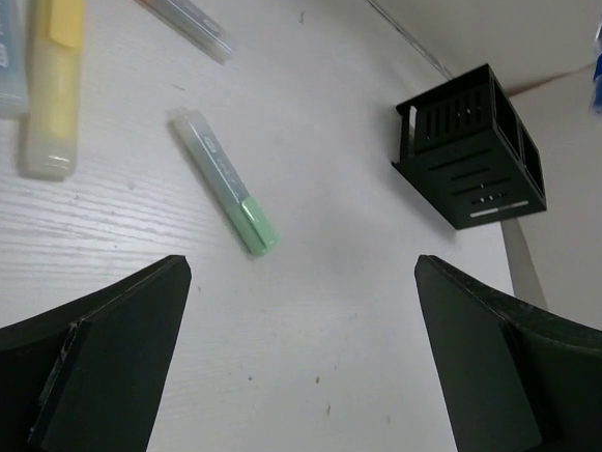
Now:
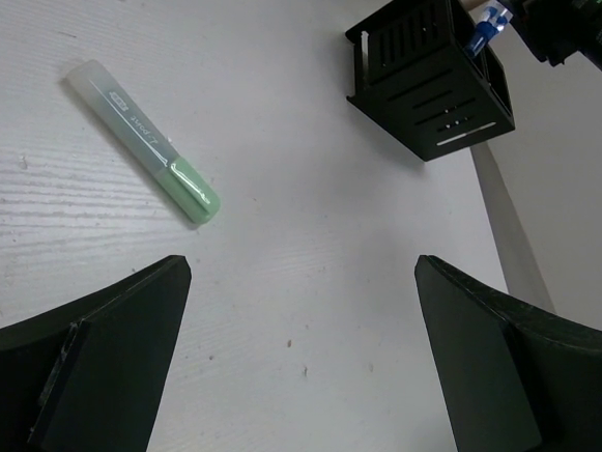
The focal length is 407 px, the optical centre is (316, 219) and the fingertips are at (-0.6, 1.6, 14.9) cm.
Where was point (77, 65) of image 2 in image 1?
[182, 112]
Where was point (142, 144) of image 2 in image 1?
[222, 181]
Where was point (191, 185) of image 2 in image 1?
[255, 221]
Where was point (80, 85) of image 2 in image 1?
[182, 128]
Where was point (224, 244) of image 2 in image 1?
[274, 277]
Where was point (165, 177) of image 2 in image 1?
[235, 212]
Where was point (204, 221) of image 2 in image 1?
[261, 254]
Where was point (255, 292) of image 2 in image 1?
[294, 326]
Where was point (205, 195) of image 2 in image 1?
[265, 232]
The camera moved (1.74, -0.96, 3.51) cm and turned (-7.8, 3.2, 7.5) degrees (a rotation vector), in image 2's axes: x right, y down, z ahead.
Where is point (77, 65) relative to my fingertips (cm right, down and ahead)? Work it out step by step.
Match in image 1: (182, 112)
Lens distortion: small
With the camera's turn undone = (182, 112) rotated by (7.8, -3.2, -7.5) degrees = (132, 69)
Shift in x = 132 - 77 = 55 px
Pixels from centre = 132 - 316 = -184 px
Depth = (focal length * move right - pixels from centre * move ahead) / shift = (407 * 1.74 - (-184) * 3.51) / 55 = (708.18 - (-645.84)) / 55 = 1354.02 / 55 = 24.6 cm
Right of the camera ≈ -14.7 cm
Down from the camera ≈ -9.4 cm
Offset = (right, down, depth) - fingertips = (-14.7, -9.4, 24.6) - (-0.6, 1.6, 14.9) = (-14.1, -11.0, 9.7) cm
Between the fingers? no
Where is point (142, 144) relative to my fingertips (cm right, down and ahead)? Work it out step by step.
Match in image 1: (222, 181)
Lens distortion: small
With the camera's turn undone = (222, 181) rotated by (7.8, -3.2, -7.5) degrees = (188, 138)
Shift in x = 188 - 142 = 46 px
Pixels from centre = 188 - 316 = -128 px
Depth = (focal length * move right - pixels from centre * move ahead) / shift = (407 * 1.74 - (-128) * 3.51) / 46 = (708.18 - (-449.28)) / 46 = 1157.46 / 46 = 25.2 cm
Right of the camera = (x - centre x) * depth / focal length = (142 - 316) * 25.2 / 407 = -10.8 cm
Down from the camera = (y - centre y) * depth / focal length = (144 - 219) * 25.2 / 407 = -4.6 cm
Offset = (right, down, depth) - fingertips = (-10.8, -4.6, 25.2) - (-0.6, 1.6, 14.9) = (-10.2, -6.2, 10.3) cm
Between the fingers? no
